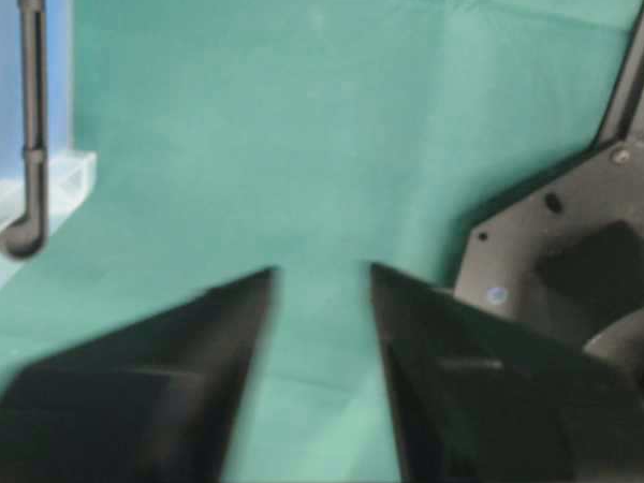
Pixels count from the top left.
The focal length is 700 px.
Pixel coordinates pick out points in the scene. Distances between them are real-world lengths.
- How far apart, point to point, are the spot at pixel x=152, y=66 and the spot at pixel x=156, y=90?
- 0.013 m
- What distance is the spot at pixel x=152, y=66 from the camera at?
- I'd say 0.368 m.
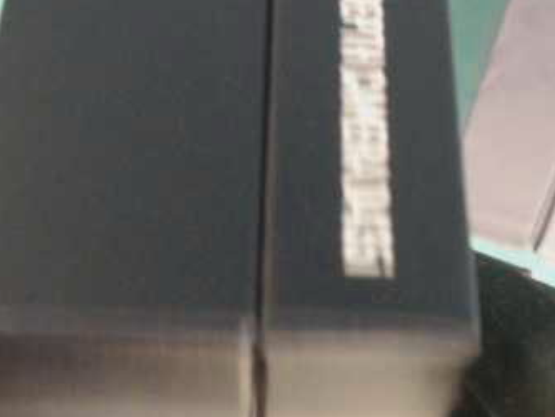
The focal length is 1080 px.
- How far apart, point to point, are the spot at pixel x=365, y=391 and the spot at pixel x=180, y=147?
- 0.031 m
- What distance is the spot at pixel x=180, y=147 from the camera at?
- I'd say 0.111 m.
